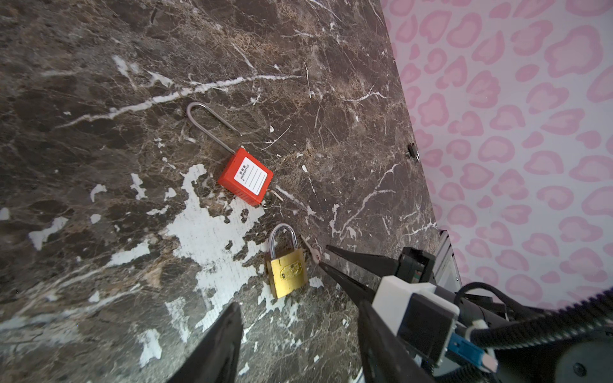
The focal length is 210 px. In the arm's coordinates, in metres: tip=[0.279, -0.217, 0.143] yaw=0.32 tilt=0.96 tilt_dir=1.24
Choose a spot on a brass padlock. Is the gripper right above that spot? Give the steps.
Brass padlock: at (286, 267)
Where the gripper would land: (196, 282)
Gap right in the picture ≈ 0.088 m
Gap up in the picture ≈ 0.008 m
Picture right, in the arm's axes = (cos(yaw), sin(yaw)) = (cos(0.32), sin(0.32)) = (0.949, 0.315)
Picture up, in the arm's axes = (-sin(yaw), cos(yaw)) = (-0.315, 0.949)
Move = gap right · picture right + gap up · picture up = 0.088 · (0.949, 0.315) + 0.008 · (-0.315, 0.949) = (0.081, 0.035) m
New position = tip + move = (0.279, -0.217) + (0.081, 0.035) = (0.360, -0.182) m
Distance to move = √(0.081² + 0.035²) = 0.088 m
Lined up (within 0.02 m)? 0.088 ≥ 0.02, so no
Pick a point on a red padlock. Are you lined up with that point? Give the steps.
Red padlock: at (245, 178)
Where the gripper would land: (196, 282)
Gap right in the picture ≈ 0.031 m
Gap up in the picture ≈ 0.092 m
Picture right, in the arm's axes = (cos(yaw), sin(yaw)) = (cos(0.32), sin(0.32)) = (0.949, 0.315)
Picture up, in the arm's axes = (-sin(yaw), cos(yaw)) = (-0.315, 0.949)
Move = gap right · picture right + gap up · picture up = 0.031 · (0.949, 0.315) + 0.092 · (-0.315, 0.949) = (0.000, 0.097) m
New position = tip + move = (0.279, -0.217) + (0.000, 0.097) = (0.279, -0.120) m
Distance to move = √(0.000² + 0.097²) = 0.097 m
Lined up (within 0.02 m)? 0.097 ≥ 0.02, so no
